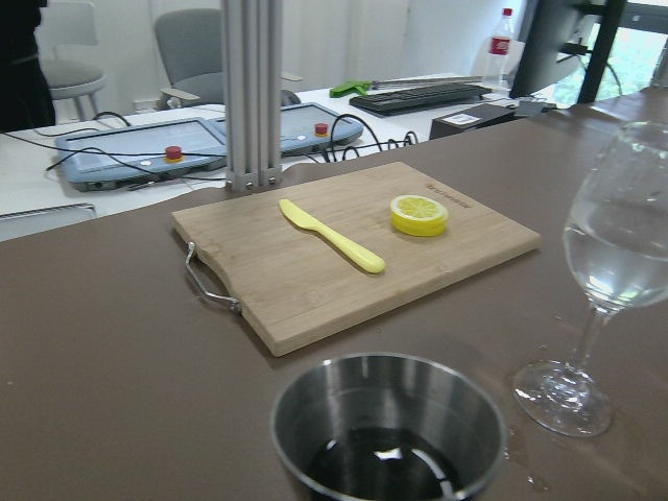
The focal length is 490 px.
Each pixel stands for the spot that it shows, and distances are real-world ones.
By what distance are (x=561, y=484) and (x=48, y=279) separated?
0.443 metres

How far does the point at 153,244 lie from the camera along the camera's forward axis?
50.2 centimetres

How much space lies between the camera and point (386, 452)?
0.268 m

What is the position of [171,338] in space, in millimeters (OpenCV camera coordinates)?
(-130, 68, 387)

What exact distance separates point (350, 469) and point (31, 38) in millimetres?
1359

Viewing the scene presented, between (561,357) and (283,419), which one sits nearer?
(283,419)

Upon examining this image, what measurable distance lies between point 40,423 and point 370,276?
276 mm

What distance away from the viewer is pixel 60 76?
1.621m

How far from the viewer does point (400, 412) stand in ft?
0.911

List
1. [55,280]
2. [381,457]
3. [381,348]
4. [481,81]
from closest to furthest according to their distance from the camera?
[381,457]
[381,348]
[55,280]
[481,81]

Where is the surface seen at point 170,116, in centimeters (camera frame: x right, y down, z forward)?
(-40.0, -33.5, 118.5)

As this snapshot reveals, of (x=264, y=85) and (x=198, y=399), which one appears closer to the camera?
(x=198, y=399)

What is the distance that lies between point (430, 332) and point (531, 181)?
39.3 cm

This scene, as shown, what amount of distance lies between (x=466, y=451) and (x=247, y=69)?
1.477 ft

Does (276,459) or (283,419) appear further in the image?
(276,459)

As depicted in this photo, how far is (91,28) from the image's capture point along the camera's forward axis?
5.758 ft

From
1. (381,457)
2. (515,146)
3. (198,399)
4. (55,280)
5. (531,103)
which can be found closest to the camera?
(381,457)

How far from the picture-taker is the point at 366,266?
0.449 metres

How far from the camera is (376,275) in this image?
0.448 meters

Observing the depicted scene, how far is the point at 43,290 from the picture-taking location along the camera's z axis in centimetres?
42.8

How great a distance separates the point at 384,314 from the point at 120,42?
2.324 meters

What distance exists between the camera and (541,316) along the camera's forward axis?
1.433ft

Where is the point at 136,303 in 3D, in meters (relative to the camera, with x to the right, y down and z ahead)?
(-0.172, 0.043, 0.421)
